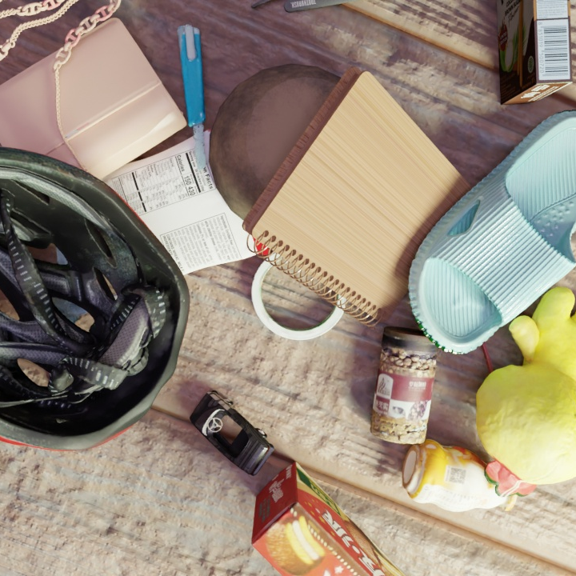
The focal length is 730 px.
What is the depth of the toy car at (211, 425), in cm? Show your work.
Edge pixels: (199, 400), (264, 463)
Real size parallel to the image plane ≈ 8.8 cm
Apparent size = √((264 − 199)² + (463 − 400)²) = 91 px
Depth = focal length × real size ÷ apparent size = 730 × 8.8 ÷ 91 = 70.6 cm
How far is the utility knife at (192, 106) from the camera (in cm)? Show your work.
Edge pixels: (188, 24), (202, 171)
Real size parallel to the image plane ≈ 13.9 cm
Apparent size = √((202 − 188)² + (171 − 24)²) = 148 px
Depth = focal length × real size ÷ apparent size = 730 × 13.9 ÷ 148 = 68.6 cm
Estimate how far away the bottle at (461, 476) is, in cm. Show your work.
Edge pixels: (402, 468), (508, 496)
Real size parallel to the image plane ≈ 10.8 cm
Apparent size = √((508 − 402)² + (496 − 468)²) = 110 px
Depth = focal length × real size ÷ apparent size = 730 × 10.8 ÷ 110 = 71.7 cm
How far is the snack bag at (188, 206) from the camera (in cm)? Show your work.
Edge pixels: (147, 157), (214, 265)
Real size parallel to the image plane ≈ 12.3 cm
Apparent size = √((214 − 147)² + (265 − 157)²) = 127 px
Depth = focal length × real size ÷ apparent size = 730 × 12.3 ÷ 127 = 70.7 cm
